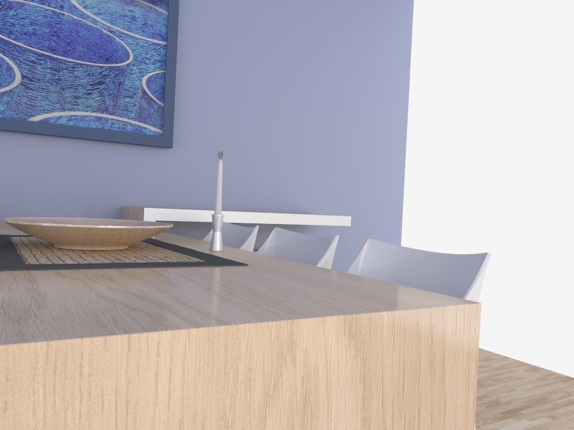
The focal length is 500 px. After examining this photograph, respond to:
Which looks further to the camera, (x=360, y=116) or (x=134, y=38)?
(x=360, y=116)

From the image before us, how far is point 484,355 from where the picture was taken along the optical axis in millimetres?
3139

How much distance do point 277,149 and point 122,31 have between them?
1.19m

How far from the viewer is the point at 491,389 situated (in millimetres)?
2526

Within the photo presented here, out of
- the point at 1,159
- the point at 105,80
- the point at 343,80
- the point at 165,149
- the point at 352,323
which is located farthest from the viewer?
the point at 343,80

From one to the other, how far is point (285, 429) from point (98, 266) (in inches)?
24.6

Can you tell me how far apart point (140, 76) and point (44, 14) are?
549 mm

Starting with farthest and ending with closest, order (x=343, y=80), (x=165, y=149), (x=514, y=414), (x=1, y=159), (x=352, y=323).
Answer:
(x=343, y=80), (x=165, y=149), (x=1, y=159), (x=514, y=414), (x=352, y=323)

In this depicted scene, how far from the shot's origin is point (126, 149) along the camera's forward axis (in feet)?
9.36

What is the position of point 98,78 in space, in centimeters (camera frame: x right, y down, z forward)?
(-102, -74, 270)

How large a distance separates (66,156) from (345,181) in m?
1.90

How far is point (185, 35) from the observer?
3.01 metres

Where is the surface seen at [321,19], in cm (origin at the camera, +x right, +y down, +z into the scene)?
(24, -138, 351)

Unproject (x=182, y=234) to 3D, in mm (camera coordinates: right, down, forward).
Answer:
(-640, 118, 3042)

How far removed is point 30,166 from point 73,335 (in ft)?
7.69

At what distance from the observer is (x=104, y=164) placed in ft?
9.16

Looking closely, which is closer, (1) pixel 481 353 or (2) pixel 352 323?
(2) pixel 352 323

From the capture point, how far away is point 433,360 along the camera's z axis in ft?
2.80

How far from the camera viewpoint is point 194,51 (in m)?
3.04

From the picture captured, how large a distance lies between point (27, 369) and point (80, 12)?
258 centimetres

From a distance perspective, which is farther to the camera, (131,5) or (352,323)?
(131,5)

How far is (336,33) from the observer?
11.7 ft

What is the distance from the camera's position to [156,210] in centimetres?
249
